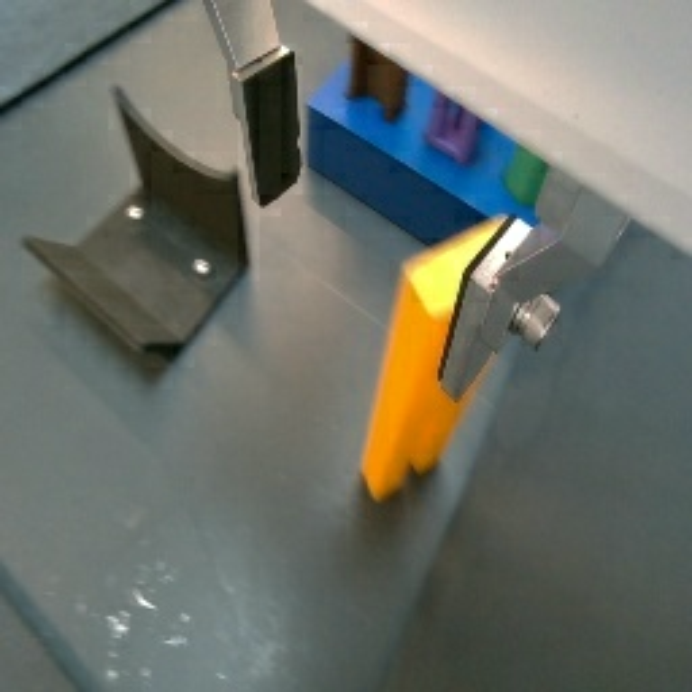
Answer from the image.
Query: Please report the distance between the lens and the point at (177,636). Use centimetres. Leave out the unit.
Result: 23.6
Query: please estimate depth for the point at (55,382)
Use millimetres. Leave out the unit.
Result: 295
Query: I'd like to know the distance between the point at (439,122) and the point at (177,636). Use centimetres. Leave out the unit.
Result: 33.1
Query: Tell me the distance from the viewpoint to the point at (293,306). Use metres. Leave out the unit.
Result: 0.335
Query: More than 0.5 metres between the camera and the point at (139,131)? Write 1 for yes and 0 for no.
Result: 0
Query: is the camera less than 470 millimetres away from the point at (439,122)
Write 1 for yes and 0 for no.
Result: 1
